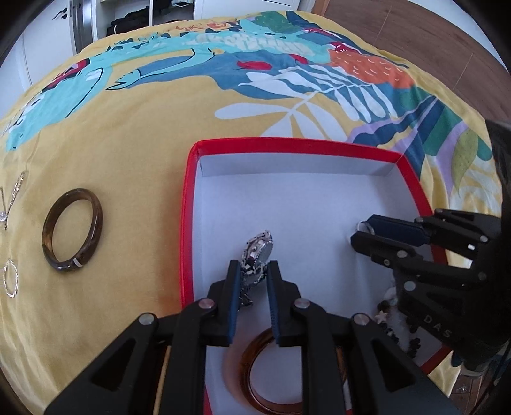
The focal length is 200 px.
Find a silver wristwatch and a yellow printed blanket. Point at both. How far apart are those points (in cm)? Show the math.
Silver wristwatch: pixel (256, 254), depth: about 11.8 cm
Yellow printed blanket: pixel (112, 124), depth: about 16.3 cm
Offset across the image: about 20.5 cm
Depth offset = 16.3 - 11.8 = 4.5 cm
Total distance = sqrt(offset across the image^2 + depth offset^2) = sqrt(20.5^2 + 4.5^2) = 21.0 cm
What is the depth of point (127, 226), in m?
0.121
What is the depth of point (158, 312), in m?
0.100
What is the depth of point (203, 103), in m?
0.190
